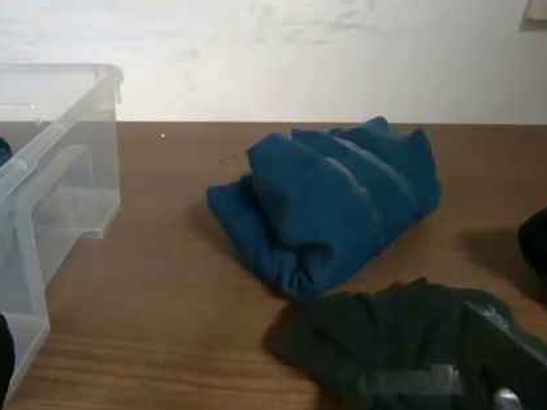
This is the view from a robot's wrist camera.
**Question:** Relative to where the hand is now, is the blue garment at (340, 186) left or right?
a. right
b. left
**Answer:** a

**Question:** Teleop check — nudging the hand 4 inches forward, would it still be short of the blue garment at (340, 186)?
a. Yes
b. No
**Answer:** a

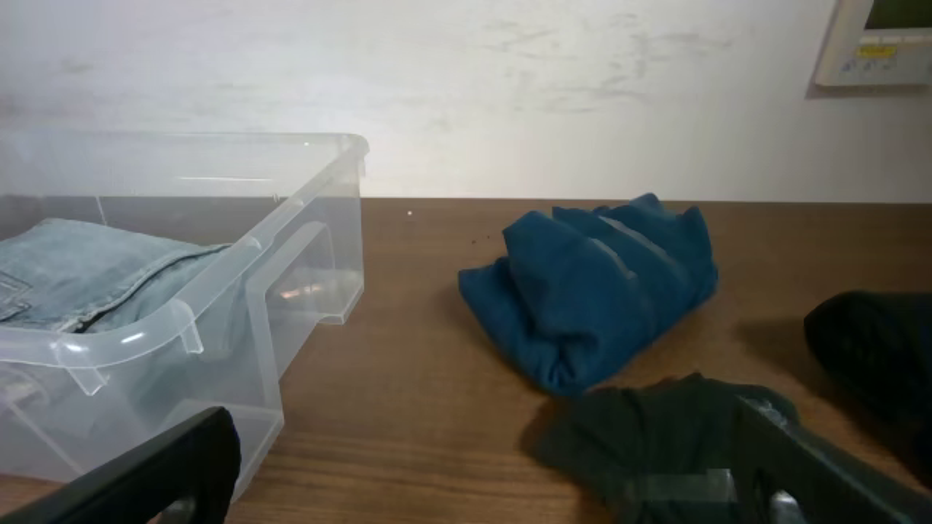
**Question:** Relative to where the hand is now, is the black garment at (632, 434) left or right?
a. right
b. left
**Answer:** a

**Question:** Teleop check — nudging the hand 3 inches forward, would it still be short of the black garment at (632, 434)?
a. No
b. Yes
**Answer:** b

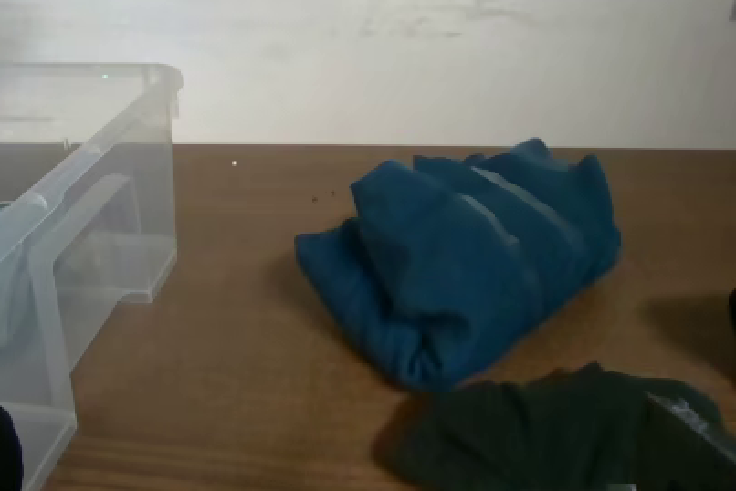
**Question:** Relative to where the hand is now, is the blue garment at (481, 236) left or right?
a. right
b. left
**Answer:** a

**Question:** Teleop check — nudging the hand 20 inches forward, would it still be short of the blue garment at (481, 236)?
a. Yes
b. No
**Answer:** b

